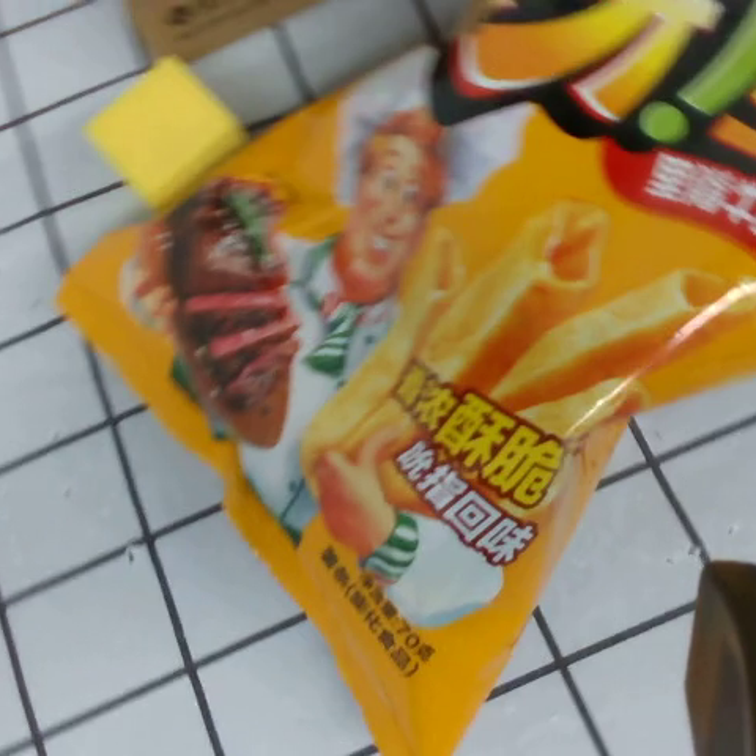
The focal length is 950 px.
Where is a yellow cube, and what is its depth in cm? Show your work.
Position in the image: (167, 129)
Edge pixels: (120, 174), (210, 92)
Size in pixels = sqrt((210 - 120)^2 + (174 - 92)^2) = 122 px
Real size ≈ 3.8 cm
Depth = focal length * real size / size in pixels = 950 * 3.8 / 122 = 29.6 cm
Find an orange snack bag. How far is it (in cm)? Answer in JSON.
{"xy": [580, 216], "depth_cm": 21.0}
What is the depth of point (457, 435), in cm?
20.9
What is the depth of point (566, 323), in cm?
20.4
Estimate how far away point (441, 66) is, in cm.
22.9
